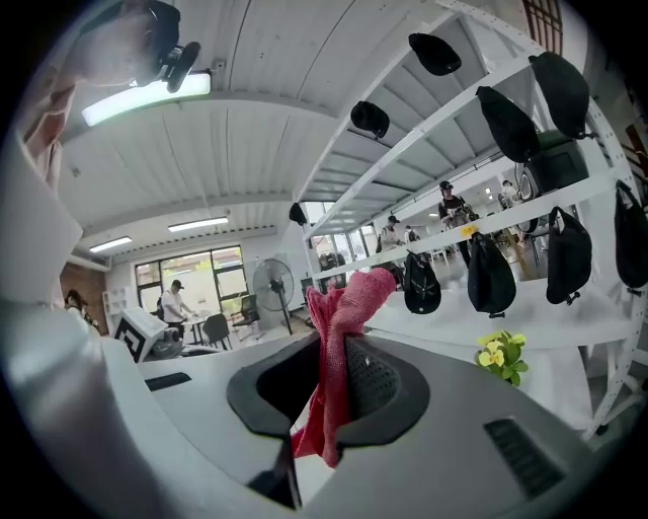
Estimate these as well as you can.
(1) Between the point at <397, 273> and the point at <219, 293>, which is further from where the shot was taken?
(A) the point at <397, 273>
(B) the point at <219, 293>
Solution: B
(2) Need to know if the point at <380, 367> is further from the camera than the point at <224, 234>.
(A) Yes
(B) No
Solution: B
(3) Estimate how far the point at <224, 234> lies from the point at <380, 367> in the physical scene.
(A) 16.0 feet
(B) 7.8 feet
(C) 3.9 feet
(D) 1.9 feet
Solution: A
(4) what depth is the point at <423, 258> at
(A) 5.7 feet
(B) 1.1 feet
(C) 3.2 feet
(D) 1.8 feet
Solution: D
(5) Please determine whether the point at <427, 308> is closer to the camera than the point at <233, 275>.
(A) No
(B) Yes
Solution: B
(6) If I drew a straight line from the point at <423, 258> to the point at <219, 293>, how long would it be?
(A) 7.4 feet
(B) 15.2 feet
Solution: B
